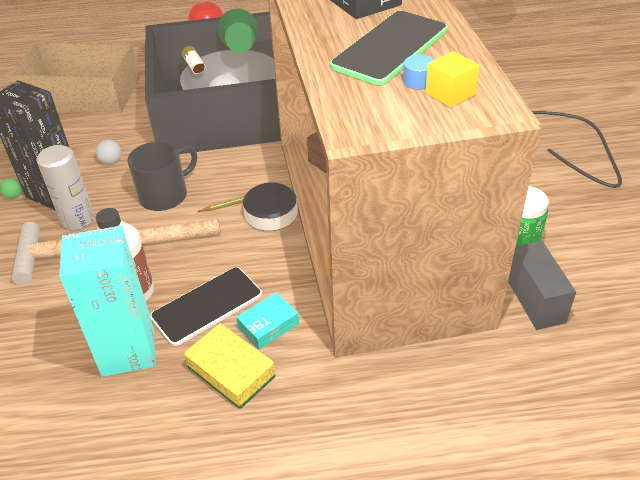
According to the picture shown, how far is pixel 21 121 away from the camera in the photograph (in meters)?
1.058

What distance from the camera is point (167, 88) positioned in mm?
1431

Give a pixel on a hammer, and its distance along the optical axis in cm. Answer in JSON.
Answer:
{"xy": [52, 248], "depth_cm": 108.5}

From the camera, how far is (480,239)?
84.2 centimetres

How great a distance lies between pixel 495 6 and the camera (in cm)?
163.6

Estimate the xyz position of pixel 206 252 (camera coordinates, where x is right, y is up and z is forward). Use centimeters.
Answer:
(-17.3, -1.9, 109.8)

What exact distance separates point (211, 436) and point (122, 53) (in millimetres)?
865

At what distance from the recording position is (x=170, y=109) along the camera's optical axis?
1.213 meters

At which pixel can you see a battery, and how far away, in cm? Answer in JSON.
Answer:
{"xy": [193, 59], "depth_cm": 132.6}

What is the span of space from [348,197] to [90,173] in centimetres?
65.5

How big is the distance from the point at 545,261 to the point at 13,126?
0.796 m

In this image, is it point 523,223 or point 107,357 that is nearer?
point 107,357

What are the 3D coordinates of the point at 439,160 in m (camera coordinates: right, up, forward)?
(0.124, 0.083, 0.747)

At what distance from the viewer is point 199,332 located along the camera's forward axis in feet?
3.220

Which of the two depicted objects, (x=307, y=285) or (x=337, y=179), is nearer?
(x=337, y=179)

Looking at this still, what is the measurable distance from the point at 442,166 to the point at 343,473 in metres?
0.369

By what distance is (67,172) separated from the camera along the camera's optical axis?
3.506 feet

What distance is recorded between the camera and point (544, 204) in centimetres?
100.2

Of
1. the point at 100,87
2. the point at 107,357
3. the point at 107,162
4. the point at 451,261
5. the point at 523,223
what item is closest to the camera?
the point at 451,261
